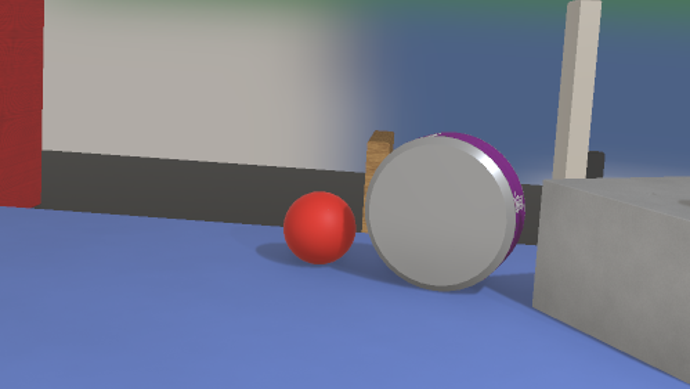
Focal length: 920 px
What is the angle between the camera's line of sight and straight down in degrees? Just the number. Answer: 80
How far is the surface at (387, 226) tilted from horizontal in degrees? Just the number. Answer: 90
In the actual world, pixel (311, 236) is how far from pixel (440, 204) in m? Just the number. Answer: 0.08
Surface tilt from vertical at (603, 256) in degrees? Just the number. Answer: 0
